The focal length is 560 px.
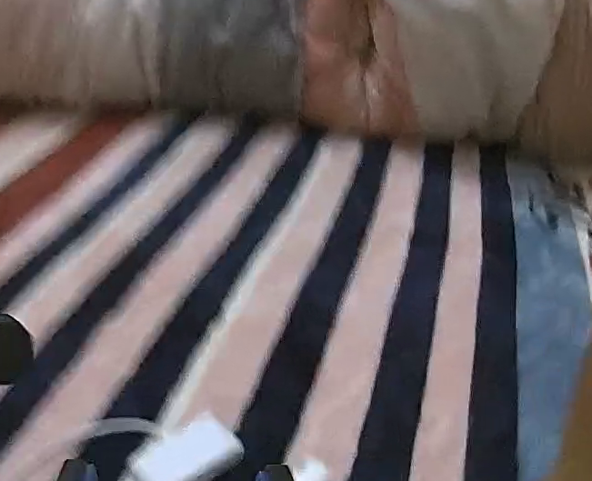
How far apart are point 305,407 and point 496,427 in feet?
0.38

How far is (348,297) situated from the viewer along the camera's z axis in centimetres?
38.6

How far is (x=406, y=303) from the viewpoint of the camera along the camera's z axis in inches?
15.24

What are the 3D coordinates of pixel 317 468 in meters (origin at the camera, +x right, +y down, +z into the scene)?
(0.013, 0.108, 0.254)

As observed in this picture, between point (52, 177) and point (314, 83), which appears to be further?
point (314, 83)

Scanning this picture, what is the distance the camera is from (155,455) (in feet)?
0.83

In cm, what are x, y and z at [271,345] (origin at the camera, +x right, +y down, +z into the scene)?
(-1.5, 6.4, 33.9)

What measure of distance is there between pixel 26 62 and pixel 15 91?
0.06 meters

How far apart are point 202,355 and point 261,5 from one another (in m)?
0.38

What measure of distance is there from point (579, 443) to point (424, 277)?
284mm

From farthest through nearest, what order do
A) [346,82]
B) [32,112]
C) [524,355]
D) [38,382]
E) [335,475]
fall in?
[32,112]
[346,82]
[524,355]
[38,382]
[335,475]

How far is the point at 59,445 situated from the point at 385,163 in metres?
0.42

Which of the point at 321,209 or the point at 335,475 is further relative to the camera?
the point at 321,209

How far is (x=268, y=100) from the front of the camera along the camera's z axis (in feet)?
1.99

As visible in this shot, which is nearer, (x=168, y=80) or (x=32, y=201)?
(x=32, y=201)

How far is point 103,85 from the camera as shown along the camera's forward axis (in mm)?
608

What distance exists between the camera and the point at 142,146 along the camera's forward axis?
57.0 cm

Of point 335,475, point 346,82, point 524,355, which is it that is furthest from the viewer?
point 346,82

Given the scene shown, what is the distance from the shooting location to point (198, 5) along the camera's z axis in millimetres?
547

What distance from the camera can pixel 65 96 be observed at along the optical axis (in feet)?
2.04

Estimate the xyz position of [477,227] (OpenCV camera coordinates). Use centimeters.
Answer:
(16.3, -1.6, 48.4)

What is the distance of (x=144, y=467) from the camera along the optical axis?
0.25 meters

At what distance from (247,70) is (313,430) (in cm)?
40.9
